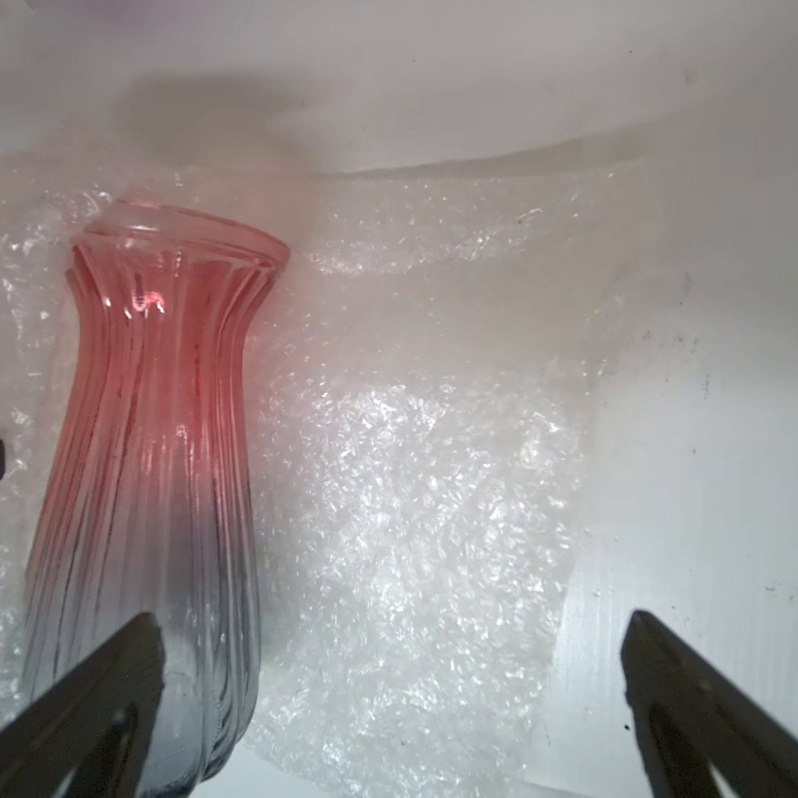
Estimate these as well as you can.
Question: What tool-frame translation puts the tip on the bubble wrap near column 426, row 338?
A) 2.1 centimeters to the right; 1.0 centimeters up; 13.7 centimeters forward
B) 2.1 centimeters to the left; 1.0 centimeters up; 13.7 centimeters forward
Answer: A)

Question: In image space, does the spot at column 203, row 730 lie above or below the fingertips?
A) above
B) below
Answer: B)

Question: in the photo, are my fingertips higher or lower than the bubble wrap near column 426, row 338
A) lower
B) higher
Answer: A)

